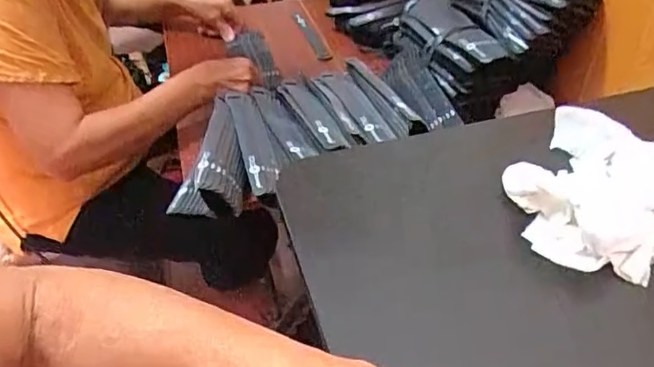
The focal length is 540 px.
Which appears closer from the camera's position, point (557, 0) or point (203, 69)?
point (557, 0)

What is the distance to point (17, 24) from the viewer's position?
0.66m

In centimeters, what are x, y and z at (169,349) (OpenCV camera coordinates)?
(-8.3, 8.8, 29.0)

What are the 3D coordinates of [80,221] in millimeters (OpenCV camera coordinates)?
(-416, 63, 925)

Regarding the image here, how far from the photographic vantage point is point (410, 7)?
0.84m

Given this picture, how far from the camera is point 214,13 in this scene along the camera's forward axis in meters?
1.09

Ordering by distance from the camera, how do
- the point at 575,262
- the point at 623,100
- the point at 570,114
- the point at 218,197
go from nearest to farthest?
the point at 575,262, the point at 570,114, the point at 623,100, the point at 218,197

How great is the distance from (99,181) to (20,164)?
0.11 meters

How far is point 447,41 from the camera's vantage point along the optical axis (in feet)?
2.60

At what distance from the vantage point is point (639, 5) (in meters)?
0.63

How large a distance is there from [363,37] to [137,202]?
501 mm

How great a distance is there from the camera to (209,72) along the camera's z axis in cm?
82.1

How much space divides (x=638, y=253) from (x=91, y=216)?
824mm

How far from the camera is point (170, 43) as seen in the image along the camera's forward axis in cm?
118.4

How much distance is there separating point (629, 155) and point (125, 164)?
2.255 feet

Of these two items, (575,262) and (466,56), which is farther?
(466,56)

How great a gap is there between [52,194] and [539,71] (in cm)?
78.0

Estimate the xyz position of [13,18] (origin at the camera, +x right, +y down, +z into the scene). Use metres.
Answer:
(-0.378, -0.199, 0.657)

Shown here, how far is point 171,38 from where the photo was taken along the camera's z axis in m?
1.17

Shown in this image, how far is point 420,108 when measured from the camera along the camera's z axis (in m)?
0.81

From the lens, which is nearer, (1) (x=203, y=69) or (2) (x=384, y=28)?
(1) (x=203, y=69)

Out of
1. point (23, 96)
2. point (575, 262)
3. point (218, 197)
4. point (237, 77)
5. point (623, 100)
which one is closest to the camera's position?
point (575, 262)

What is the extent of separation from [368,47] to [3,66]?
59.9 centimetres
